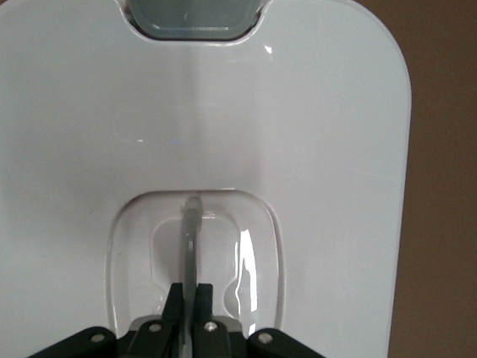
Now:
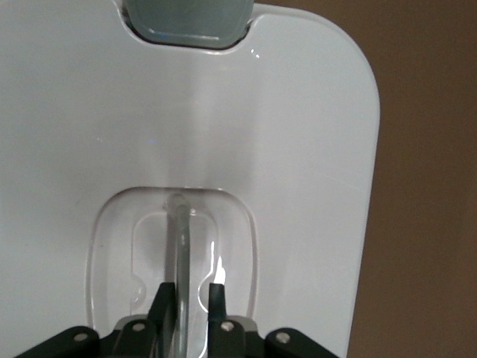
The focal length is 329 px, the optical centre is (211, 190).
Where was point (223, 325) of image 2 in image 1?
on the gripper
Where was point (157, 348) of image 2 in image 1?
on the gripper
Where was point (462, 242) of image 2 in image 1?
out of view
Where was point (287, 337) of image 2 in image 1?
on the gripper
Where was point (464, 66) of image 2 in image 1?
out of view
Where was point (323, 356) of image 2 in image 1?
on the gripper
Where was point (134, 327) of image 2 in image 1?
on the gripper
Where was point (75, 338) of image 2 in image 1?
on the gripper
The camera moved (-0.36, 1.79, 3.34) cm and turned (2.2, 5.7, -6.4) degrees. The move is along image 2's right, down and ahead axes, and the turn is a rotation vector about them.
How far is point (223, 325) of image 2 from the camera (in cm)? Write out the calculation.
In image 1: it moves with the camera, so can't triangulate
Depth ~ 12.0 cm
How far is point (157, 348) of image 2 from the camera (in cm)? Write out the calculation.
In image 1: it moves with the camera, so can't triangulate
Depth ~ 12.1 cm
